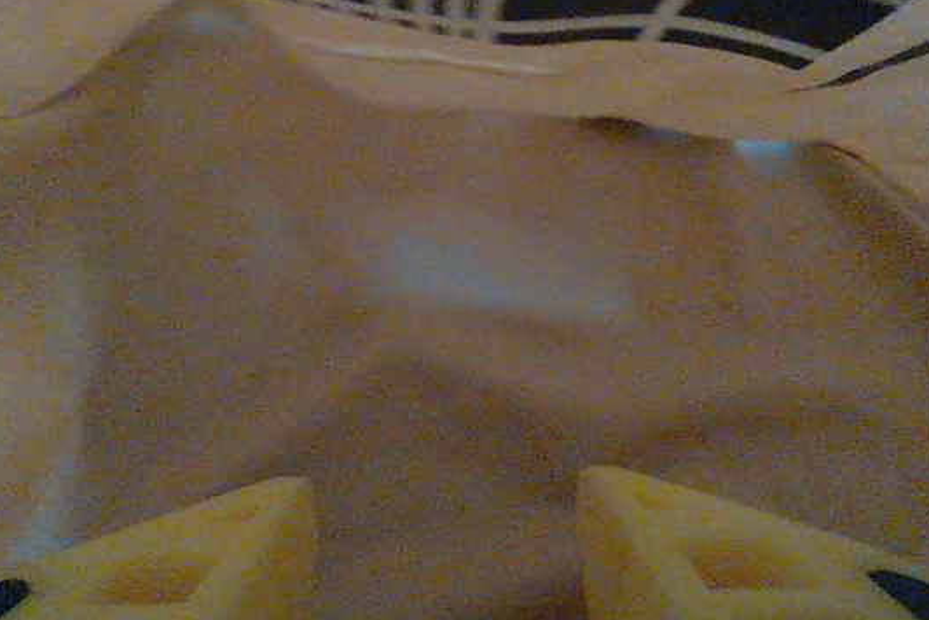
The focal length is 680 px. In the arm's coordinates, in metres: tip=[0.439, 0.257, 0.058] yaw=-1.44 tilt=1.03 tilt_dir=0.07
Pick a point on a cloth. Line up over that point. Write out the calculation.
Cloth: pixel (185, 271)
Where the gripper would land: (426, 551)
Error right in the image ≈ -0.052 m
Error up in the image ≈ 0.054 m
Image right, in the arm's axes = (cos(yaw), sin(yaw)) = (cos(-1.44), sin(-1.44)) = (0.130, -0.991)
Image up, in the arm's axes = (-sin(yaw), cos(yaw)) = (0.991, 0.130)
Move = error right * image right + error up * image up = -0.052 * (0.130, -0.991) + 0.054 * (0.991, 0.130) = (0.047, 0.059) m
Goal = tip + move = (0.439, 0.257) + (0.047, 0.059) = (0.486, 0.316) m
Distance to move = sqrt(0.047^2 + 0.059^2) = 0.075 m
Lined up to begin with (within 0.02 m)? 0.075 >= 0.02, so no
